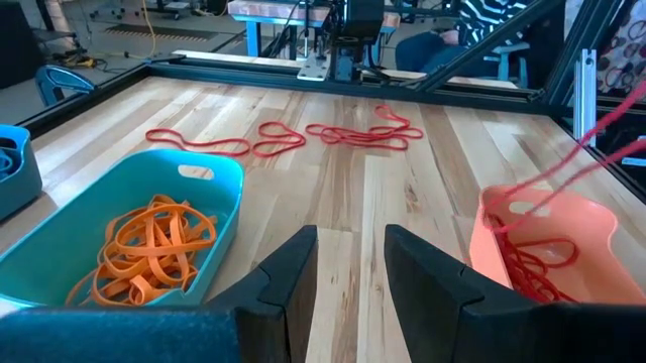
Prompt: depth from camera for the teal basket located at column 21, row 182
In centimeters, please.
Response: 28.6

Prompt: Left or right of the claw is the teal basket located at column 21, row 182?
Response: left

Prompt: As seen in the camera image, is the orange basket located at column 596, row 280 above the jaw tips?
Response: no

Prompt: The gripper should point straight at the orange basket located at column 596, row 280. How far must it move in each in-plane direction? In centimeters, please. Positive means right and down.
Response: +19.6, +9.8

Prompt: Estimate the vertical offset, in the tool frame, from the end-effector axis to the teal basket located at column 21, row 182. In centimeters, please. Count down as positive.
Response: +4.0

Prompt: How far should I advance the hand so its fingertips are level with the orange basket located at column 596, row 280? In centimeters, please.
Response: 11.1

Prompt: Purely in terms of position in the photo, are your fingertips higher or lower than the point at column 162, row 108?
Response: lower

